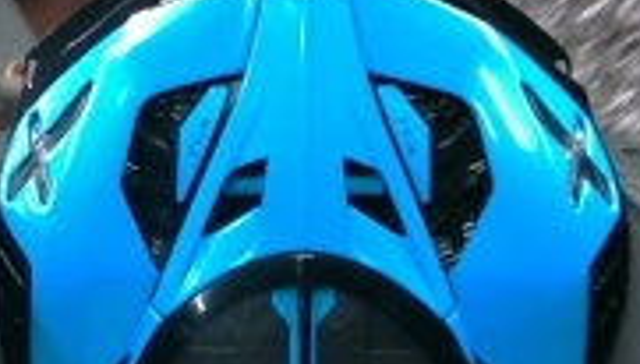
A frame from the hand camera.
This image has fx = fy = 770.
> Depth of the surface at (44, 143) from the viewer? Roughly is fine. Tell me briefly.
About 73 mm from the camera.
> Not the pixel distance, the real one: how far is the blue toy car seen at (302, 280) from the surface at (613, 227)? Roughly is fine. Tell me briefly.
Roughly 32 mm.
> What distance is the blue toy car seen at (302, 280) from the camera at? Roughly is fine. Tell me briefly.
It's 73 mm away.
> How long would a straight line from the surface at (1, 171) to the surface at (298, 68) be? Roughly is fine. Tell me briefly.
That's roughly 32 mm.
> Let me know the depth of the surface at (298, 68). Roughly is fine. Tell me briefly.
I'd estimate 72 mm.
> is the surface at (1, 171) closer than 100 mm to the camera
yes
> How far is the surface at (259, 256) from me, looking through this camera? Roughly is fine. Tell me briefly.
It's about 73 mm away.
